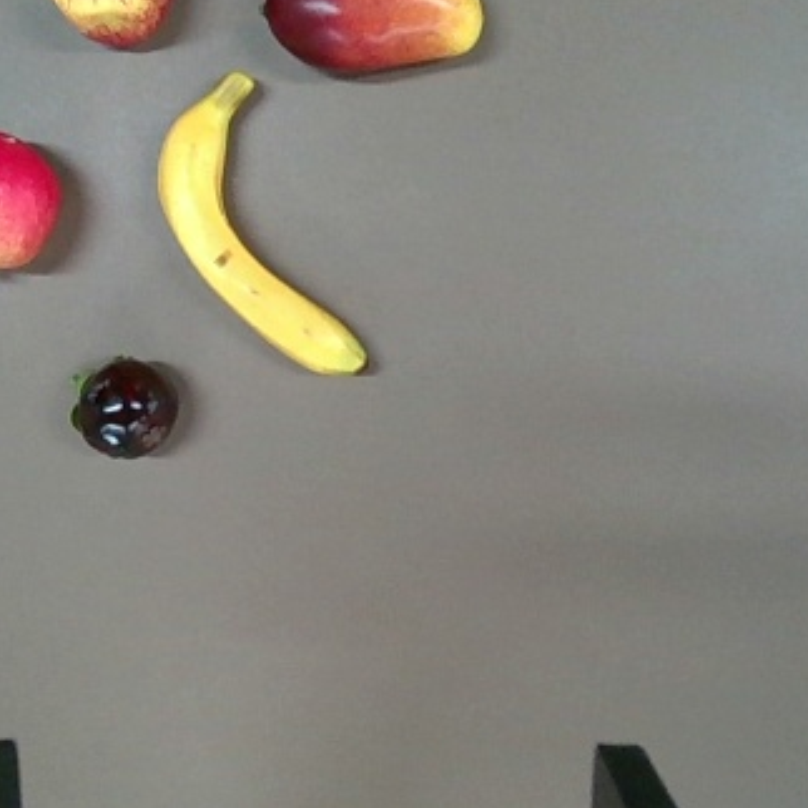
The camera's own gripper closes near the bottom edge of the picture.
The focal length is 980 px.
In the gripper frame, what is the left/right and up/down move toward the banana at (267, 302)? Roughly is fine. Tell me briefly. Translate 50 mm left and 100 mm up.
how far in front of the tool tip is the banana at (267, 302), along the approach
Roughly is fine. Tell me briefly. I'd say 427 mm.
